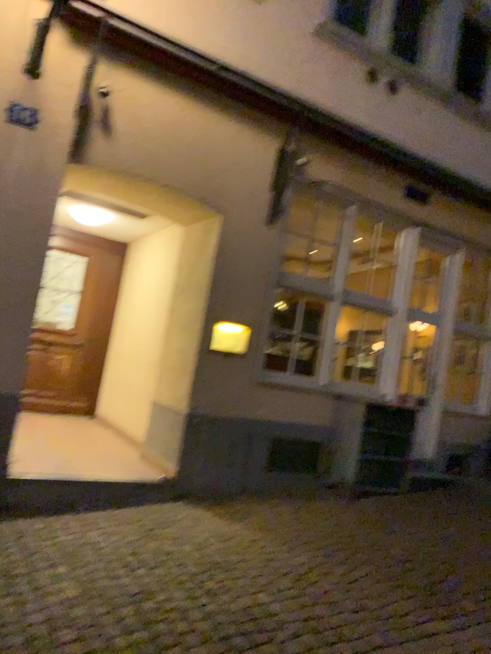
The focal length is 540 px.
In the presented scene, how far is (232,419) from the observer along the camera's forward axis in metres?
4.89

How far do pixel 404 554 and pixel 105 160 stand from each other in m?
3.67

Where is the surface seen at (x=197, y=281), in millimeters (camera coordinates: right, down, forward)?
(-427, -348, 4875)

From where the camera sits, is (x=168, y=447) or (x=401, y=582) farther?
(x=168, y=447)

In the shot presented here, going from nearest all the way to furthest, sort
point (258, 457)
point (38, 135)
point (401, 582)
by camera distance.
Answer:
1. point (401, 582)
2. point (38, 135)
3. point (258, 457)

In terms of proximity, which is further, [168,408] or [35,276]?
[168,408]

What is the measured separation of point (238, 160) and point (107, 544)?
3.28m

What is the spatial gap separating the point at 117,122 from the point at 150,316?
1.66m

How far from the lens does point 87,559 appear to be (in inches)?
125

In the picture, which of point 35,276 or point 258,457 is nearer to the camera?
point 35,276

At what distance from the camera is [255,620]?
2537mm

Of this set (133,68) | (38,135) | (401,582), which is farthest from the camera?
(133,68)

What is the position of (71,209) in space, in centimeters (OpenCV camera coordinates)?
(-155, -99, 489)

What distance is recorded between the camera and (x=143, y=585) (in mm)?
2881

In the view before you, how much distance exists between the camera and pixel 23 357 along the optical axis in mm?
4066

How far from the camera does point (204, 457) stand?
4.83 meters

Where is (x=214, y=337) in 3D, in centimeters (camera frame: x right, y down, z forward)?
(-27, 15, 486)

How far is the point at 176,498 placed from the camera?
460 cm

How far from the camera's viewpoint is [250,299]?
16.1ft

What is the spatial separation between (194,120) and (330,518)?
3.50 meters

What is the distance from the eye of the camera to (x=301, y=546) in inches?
144

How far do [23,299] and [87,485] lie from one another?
5.04 feet

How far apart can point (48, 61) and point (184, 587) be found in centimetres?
374
